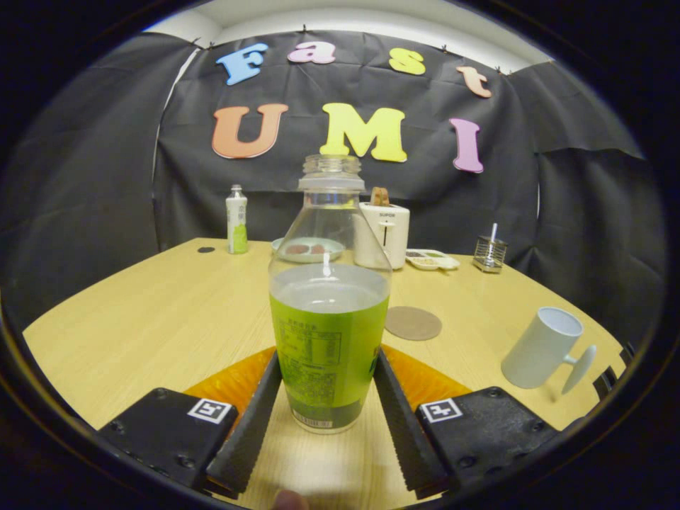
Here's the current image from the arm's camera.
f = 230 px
The plate near 307,249 and the small tray near 432,258 are 58.5 centimetres apart.
The plate near 307,249 and the wooden table near 154,319 differ in depth, and the closer of them is the plate.
Comparing how far the small tray near 432,258 and the round brown coaster near 413,323 are from the camera, the nearer is the round brown coaster.
The distance from the camera to pixel 381,296 comes out to 10.4 centimetres.
The distance from the camera to pixel 265,324 is 28.7 centimetres.
